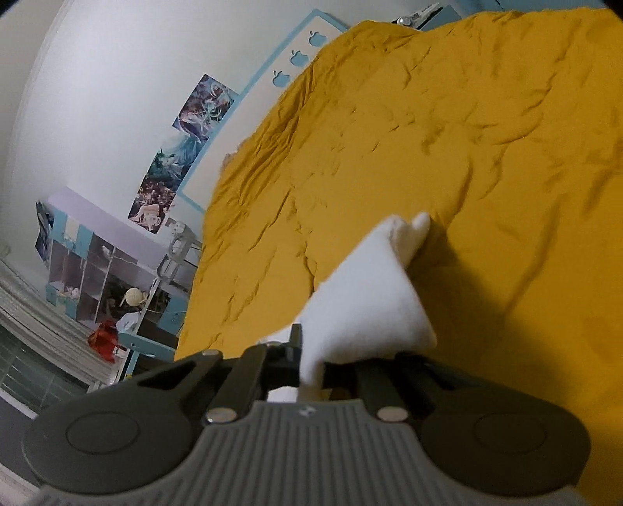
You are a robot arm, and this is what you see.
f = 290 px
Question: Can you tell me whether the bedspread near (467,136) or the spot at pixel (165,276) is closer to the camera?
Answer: The bedspread near (467,136)

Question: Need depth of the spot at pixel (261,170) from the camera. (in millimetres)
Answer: 1453 millimetres

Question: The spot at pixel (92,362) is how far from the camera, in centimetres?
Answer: 222.1 centimetres

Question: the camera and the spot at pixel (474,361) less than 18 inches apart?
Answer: Yes

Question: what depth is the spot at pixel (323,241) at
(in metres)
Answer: 0.565 metres

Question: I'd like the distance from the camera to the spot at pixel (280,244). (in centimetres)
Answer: 78.4 centimetres

